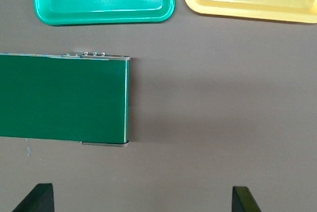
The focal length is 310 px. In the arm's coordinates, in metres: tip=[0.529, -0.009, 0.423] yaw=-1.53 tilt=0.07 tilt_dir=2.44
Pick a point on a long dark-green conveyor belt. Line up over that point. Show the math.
Long dark-green conveyor belt: pixel (19, 95)
Going straight down, the gripper lands at: (169, 75)
Error right in the image ≈ -0.261 m
Error up in the image ≈ -0.020 m
Image right, in the arm's axes = (cos(yaw), sin(yaw)) = (cos(-1.53), sin(-1.53)) = (0.041, -0.999)
Image up, in the arm's axes = (-sin(yaw), cos(yaw)) = (0.999, 0.041)
Move = error right · image right + error up · image up = -0.261 · (0.041, -0.999) + (-0.020) · (0.999, 0.041) = (-0.031, 0.260) m
New position = tip + move = (0.529, -0.009) + (-0.031, 0.260) = (0.498, 0.251) m
Length of the move = √((-0.031)² + 0.260²) = 0.262 m
Already lined up (within 0.02 m)? 0.262 ≥ 0.02, so no
